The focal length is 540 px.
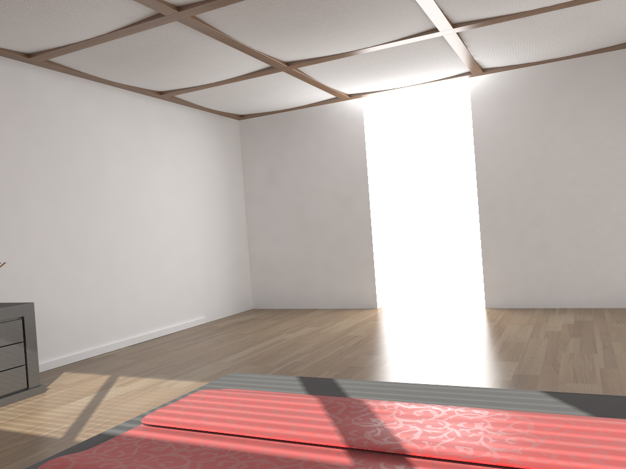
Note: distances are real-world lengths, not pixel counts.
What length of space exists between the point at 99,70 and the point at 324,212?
9.92 feet

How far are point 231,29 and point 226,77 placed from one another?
1135mm

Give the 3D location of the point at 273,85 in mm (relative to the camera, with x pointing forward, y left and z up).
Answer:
(5131, 373, 1415)

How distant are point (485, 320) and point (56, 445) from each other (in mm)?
3720

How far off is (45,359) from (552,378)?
3.69 meters

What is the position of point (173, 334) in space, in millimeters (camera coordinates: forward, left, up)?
(5480, 1412, -1017)

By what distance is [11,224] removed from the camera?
13.5ft

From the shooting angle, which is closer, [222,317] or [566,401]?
[566,401]

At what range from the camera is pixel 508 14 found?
12.6 feet

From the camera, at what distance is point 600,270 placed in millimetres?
5233

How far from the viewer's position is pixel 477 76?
5.67m

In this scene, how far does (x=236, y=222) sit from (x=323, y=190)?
3.87 feet

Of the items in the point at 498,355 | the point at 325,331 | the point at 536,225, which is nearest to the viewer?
the point at 498,355

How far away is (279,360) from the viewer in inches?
159

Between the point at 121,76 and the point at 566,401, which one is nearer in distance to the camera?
the point at 566,401

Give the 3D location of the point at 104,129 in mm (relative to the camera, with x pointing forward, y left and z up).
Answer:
(4967, 1913, 966)

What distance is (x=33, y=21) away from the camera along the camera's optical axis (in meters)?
3.25

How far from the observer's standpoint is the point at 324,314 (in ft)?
20.1

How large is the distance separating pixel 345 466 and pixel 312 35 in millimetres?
3135

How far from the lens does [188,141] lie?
6045 millimetres

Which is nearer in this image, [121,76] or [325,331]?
[121,76]

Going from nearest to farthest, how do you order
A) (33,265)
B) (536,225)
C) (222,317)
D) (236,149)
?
(33,265)
(536,225)
(222,317)
(236,149)

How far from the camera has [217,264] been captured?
6.39 metres
